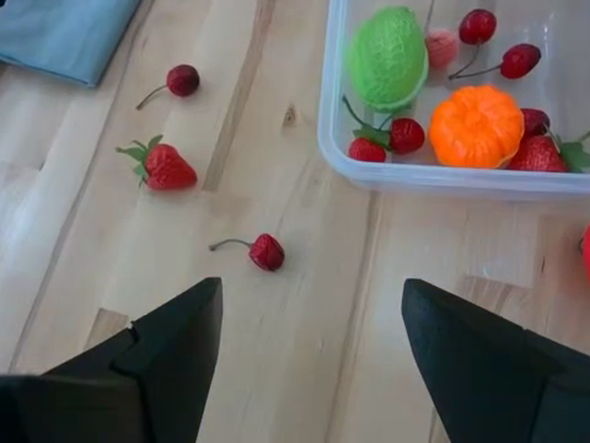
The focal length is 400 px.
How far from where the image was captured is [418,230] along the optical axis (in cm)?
26.1

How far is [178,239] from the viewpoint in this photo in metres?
0.274

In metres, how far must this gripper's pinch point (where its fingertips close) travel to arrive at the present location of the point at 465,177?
0.126

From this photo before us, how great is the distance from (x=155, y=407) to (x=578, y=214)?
27.9cm

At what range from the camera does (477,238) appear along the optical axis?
10.07 inches

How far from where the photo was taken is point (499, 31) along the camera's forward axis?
299mm

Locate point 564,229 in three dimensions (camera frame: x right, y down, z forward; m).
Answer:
(0.167, 0.005, 0.253)

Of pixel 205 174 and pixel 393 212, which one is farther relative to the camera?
pixel 205 174

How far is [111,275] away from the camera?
0.887 feet

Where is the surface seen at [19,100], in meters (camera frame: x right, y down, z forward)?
(-0.231, -0.101, 0.322)

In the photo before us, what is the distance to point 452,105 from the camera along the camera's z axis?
9.56 inches

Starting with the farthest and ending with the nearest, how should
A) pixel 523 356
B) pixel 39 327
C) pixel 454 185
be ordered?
pixel 39 327, pixel 454 185, pixel 523 356

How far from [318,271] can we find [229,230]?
2.65 inches

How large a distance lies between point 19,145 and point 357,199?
27.0 centimetres

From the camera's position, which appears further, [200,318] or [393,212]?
[393,212]

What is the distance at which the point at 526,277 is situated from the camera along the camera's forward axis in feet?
0.808

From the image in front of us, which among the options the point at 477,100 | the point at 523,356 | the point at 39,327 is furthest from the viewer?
the point at 39,327

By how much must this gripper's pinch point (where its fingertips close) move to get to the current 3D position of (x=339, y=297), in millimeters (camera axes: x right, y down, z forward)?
(23, 27, 143)

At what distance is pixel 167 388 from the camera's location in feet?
0.218

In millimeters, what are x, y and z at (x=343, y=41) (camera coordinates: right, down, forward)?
(28, -106, 236)

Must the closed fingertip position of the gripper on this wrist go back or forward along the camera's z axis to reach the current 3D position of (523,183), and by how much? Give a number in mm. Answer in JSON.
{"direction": "forward", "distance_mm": 87}

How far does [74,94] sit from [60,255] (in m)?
0.135

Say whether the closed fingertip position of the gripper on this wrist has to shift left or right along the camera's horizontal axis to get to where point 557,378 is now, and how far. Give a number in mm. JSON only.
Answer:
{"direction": "right", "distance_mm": 33}

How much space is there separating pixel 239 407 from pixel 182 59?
263mm

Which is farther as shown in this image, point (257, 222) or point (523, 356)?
point (257, 222)

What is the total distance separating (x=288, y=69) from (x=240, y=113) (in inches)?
2.01

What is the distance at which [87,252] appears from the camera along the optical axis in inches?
10.90
